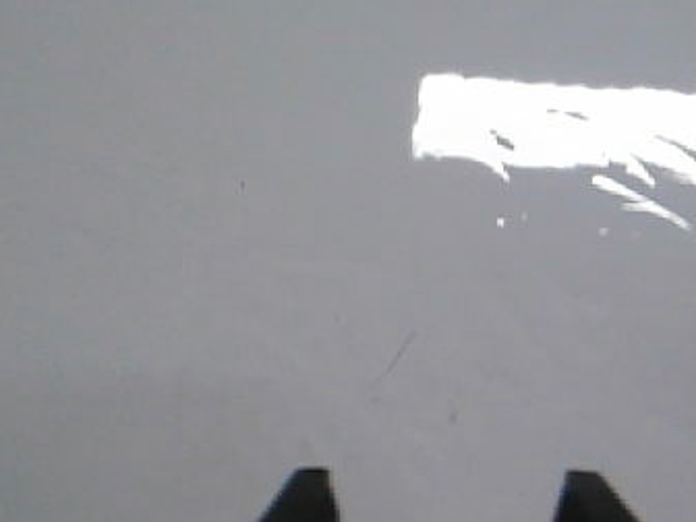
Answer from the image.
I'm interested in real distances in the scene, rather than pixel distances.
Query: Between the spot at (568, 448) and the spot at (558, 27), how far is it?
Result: 11.4 centimetres
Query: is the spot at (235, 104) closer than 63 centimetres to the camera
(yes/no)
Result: yes
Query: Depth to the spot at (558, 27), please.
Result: 27.7 centimetres
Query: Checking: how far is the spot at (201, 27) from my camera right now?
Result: 27.8 centimetres
